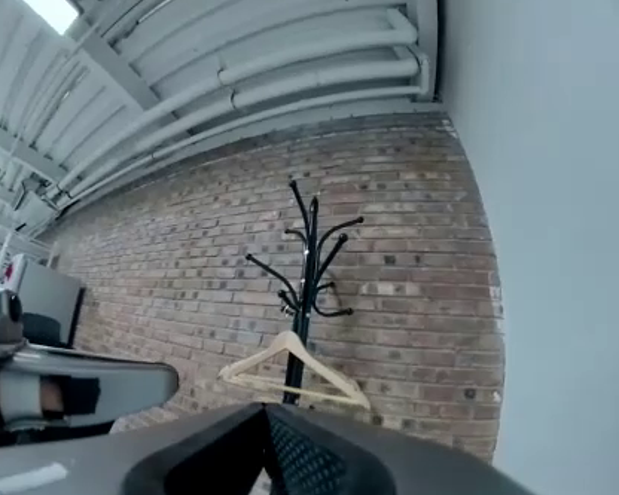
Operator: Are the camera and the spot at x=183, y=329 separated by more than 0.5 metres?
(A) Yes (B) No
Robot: A
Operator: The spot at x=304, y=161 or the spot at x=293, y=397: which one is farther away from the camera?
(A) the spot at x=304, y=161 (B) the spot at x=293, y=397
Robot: A
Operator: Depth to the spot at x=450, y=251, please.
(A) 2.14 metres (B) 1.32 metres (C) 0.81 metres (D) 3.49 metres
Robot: C
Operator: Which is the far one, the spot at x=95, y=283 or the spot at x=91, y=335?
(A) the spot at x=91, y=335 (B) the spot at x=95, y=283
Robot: B
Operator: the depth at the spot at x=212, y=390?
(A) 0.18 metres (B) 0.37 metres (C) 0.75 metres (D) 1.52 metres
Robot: C
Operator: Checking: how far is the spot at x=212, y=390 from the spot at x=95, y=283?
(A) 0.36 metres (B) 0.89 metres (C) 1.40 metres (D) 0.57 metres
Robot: C
